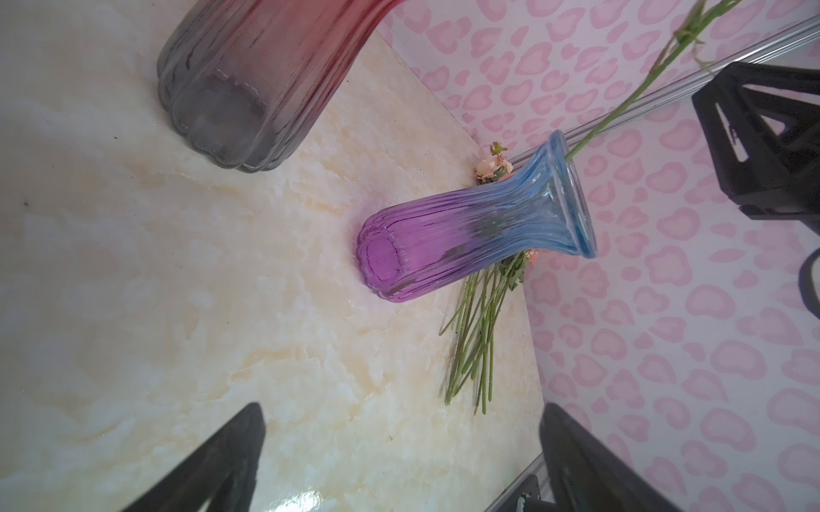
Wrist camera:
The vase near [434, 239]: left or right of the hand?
Right.
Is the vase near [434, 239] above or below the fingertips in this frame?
Above.
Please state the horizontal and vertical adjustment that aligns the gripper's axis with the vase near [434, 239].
Right 3.6 centimetres and down 2.2 centimetres.
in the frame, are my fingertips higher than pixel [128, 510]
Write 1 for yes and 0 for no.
1.
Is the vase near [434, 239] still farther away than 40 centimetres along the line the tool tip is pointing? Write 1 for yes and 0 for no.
0
